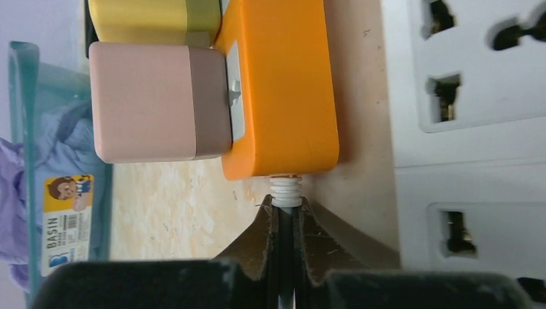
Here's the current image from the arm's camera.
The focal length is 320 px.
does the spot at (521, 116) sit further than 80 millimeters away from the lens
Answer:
No.
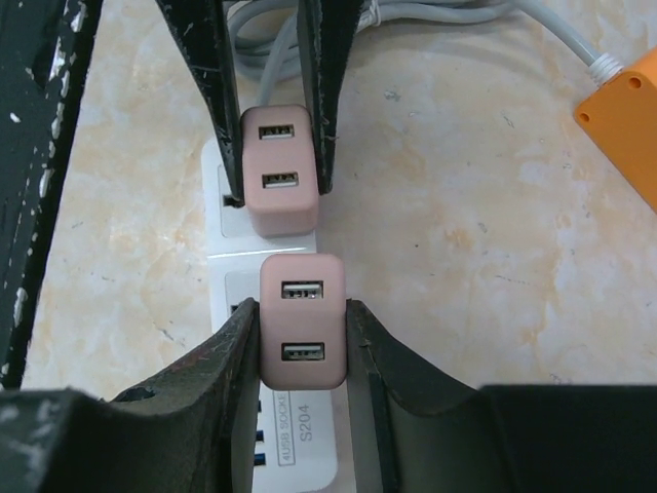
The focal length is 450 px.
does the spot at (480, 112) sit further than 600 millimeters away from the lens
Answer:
No.
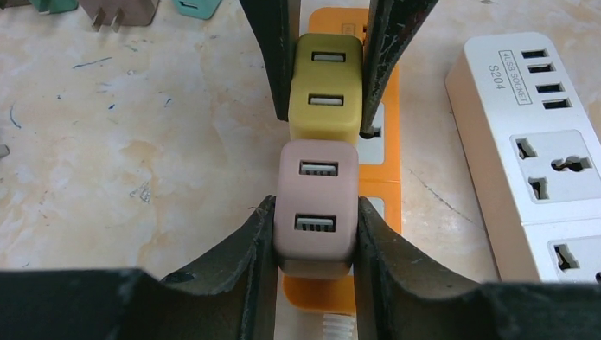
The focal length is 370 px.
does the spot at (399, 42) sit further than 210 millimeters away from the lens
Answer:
No.
